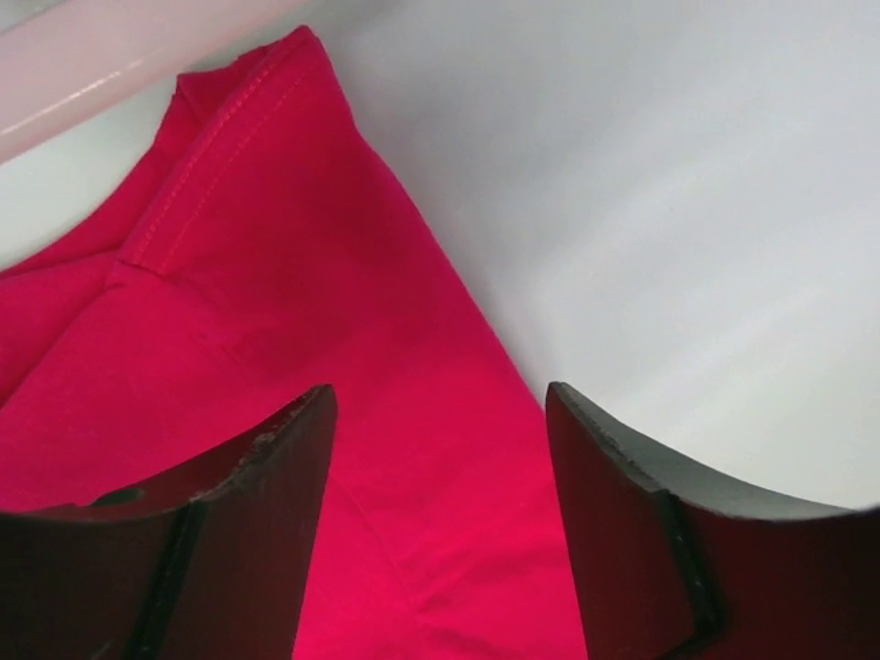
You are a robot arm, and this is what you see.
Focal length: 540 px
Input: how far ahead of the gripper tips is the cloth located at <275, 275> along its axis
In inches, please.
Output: 1.8 inches
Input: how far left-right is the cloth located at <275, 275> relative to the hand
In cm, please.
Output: 5.3 centimeters left
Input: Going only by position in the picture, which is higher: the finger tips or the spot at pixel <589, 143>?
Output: the spot at pixel <589, 143>
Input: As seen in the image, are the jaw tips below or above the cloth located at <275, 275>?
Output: below
